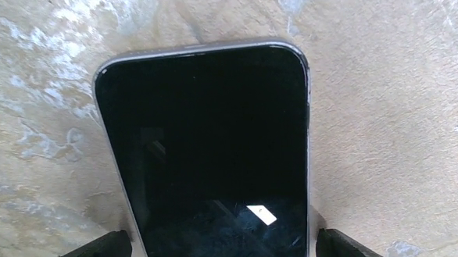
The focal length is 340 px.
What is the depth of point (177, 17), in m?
0.104
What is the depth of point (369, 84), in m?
0.116
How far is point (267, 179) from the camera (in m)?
0.127
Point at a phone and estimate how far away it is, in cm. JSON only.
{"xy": [203, 104], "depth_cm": 11.1}
